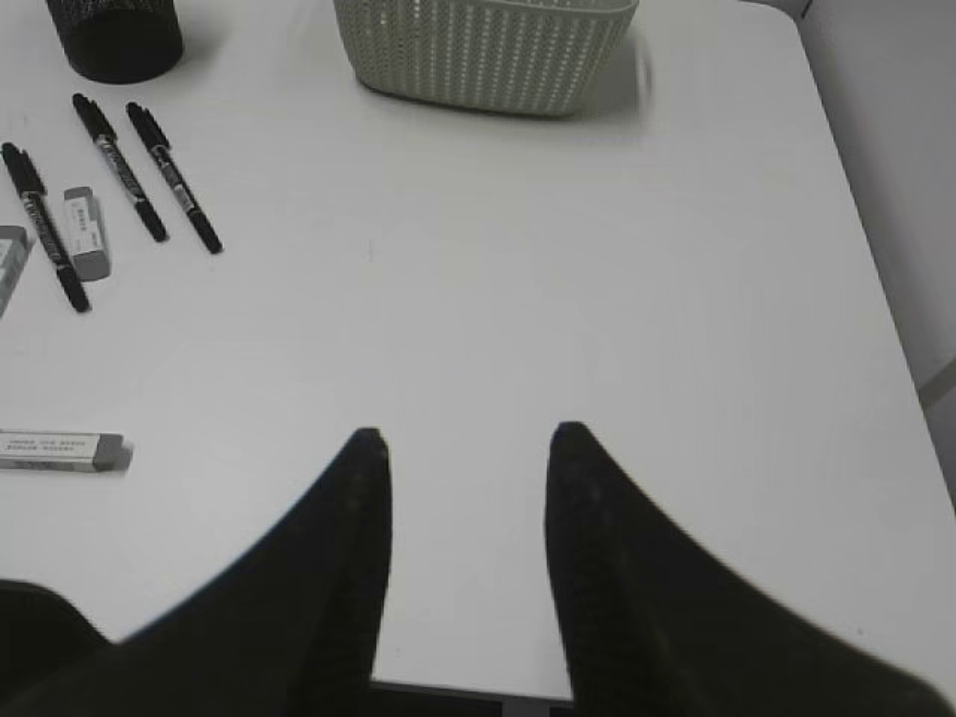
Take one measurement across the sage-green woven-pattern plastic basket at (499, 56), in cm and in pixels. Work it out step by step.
Physical size ≈ 16.8 cm
Edge pixels: (348, 57), (607, 57)
Size in pixels = 607 − 348 = 259 px
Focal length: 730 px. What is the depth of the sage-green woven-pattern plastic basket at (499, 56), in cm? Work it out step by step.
Depth = focal length × physical size ÷ size in pixels = 730 × 16.8 ÷ 259 = 47.4 cm
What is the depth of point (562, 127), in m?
0.506
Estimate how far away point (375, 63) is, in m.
0.481
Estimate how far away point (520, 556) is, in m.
0.328
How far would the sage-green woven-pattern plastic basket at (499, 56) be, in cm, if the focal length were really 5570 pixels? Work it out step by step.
Depth = focal length × physical size ÷ size in pixels = 5570 × 16.8 ÷ 259 = 361.3 cm
